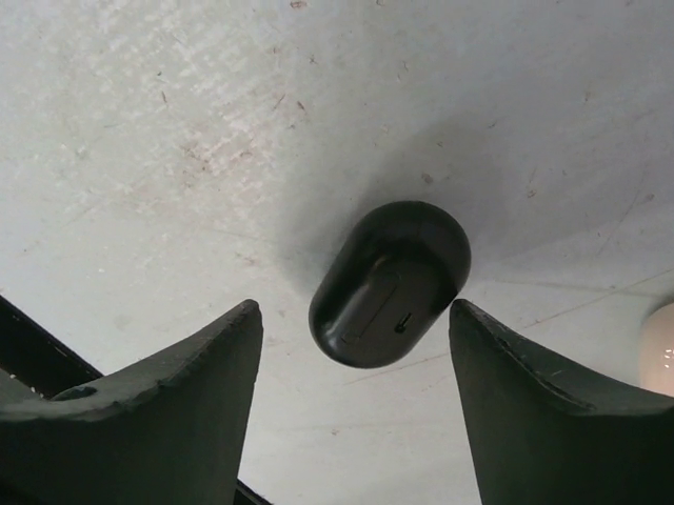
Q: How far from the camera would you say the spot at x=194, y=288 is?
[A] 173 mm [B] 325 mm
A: A
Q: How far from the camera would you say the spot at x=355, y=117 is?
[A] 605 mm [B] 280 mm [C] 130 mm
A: C
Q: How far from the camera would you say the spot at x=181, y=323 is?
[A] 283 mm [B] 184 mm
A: B
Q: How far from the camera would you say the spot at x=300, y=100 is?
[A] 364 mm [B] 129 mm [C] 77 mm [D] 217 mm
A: B
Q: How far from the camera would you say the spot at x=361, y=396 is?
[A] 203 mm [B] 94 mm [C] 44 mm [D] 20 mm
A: A
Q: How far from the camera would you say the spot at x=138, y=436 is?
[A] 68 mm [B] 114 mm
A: A
